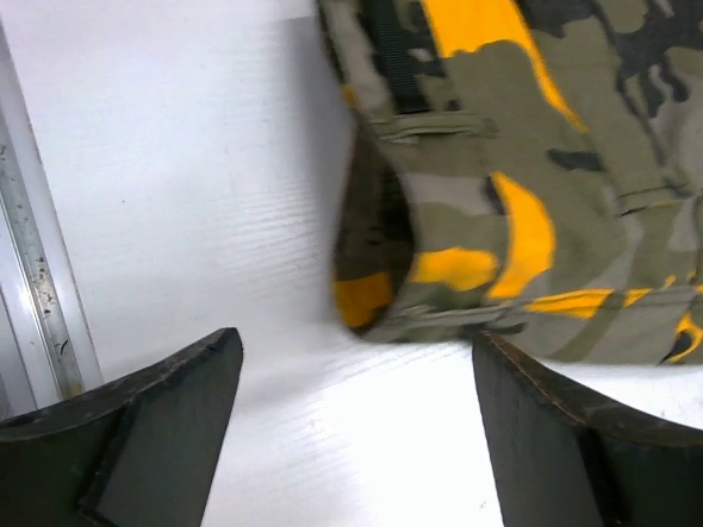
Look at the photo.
The side of the gripper that the metal rail seen at x=30, y=263 is on is the left.
Along where the gripper points, the separation between its tips and the metal rail seen at x=30, y=263 is four centimetres.
